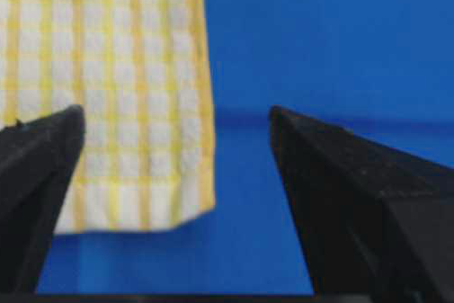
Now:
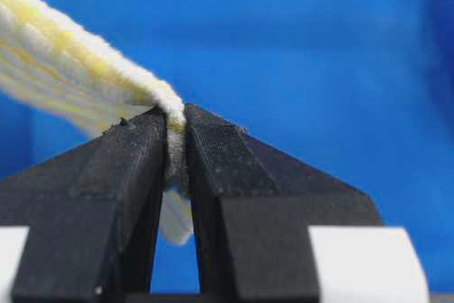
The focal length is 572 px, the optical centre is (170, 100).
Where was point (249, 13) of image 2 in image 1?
out of view
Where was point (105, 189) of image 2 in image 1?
on the gripper
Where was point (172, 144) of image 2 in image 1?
moved
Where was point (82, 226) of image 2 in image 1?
on the gripper
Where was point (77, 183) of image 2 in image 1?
on the gripper
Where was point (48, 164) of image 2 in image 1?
on the gripper
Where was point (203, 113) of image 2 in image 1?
on the gripper
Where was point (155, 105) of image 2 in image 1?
moved
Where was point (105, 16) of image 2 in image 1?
out of view
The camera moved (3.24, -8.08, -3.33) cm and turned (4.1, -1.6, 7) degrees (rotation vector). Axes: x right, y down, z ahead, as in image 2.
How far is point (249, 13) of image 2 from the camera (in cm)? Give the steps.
In image 1: out of view, so can't triangulate
Depth by eye: about 37.3 cm
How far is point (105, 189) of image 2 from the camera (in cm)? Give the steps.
In image 1: it moves with the camera, so can't triangulate
Depth by eye: about 9.7 cm
